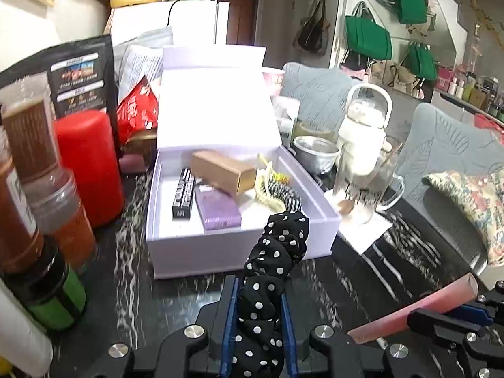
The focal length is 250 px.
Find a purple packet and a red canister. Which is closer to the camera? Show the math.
Purple packet: at (217, 209), depth ≈ 33.2 cm
Red canister: at (89, 164), depth ≈ 25.2 cm
Compare the depths: 25.2 < 33.2
Closer to the camera: red canister
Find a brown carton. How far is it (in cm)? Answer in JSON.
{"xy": [223, 170], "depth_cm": 35.2}
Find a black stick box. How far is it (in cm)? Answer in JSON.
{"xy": [184, 192], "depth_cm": 35.0}
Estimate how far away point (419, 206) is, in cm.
55.0
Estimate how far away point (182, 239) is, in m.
0.234
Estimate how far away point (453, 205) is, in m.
0.458
